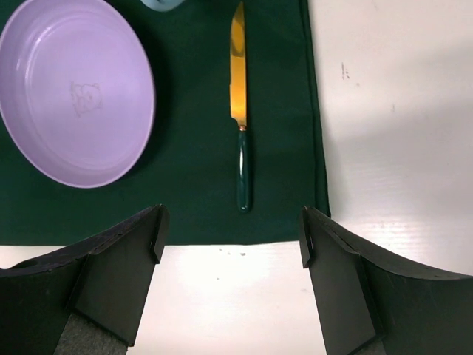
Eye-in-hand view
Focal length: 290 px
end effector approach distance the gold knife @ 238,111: 15 cm
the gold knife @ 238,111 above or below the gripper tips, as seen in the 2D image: above
